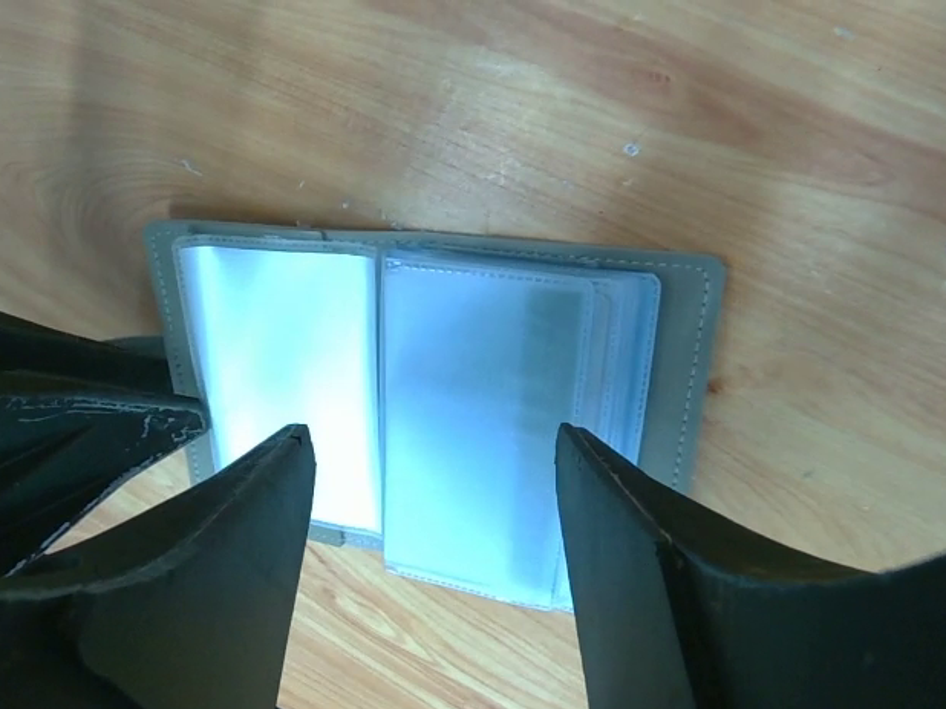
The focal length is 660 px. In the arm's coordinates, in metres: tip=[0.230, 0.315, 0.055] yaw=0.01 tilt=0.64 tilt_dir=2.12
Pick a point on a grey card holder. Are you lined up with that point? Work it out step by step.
Grey card holder: pixel (689, 274)
Where the gripper would land if it went straight down: (444, 404)
Error right in the image ≈ 0.055 m
Error up in the image ≈ 0.034 m
Image right, in the arm's axes = (cos(yaw), sin(yaw)) = (cos(0.01), sin(0.01)) = (1.000, 0.010)
Image up, in the arm's axes = (-sin(yaw), cos(yaw)) = (-0.010, 1.000)
Move = error right * image right + error up * image up = 0.055 * (1.000, 0.010) + 0.034 * (-0.010, 1.000) = (0.055, 0.035) m
Goal = tip + move = (0.230, 0.315) + (0.055, 0.035) = (0.285, 0.350) m
Distance to move = sqrt(0.055^2 + 0.035^2) = 0.065 m
Lined up (within 0.02 m)? 0.065 >= 0.02, so no
